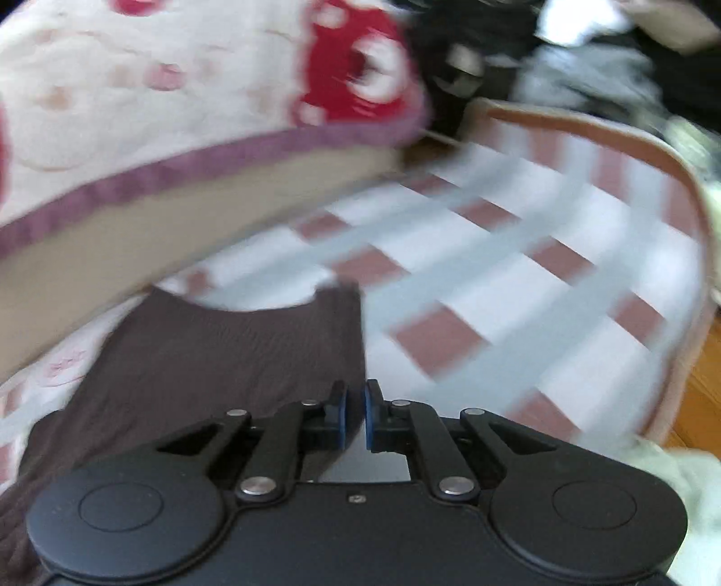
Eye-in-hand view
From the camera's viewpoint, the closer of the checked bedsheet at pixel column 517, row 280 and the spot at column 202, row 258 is the checked bedsheet at pixel column 517, row 280.
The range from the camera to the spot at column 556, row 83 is 14.8 inches.
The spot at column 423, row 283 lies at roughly 14.1 inches from the camera.
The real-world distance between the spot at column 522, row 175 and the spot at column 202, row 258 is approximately 19.5 inches.
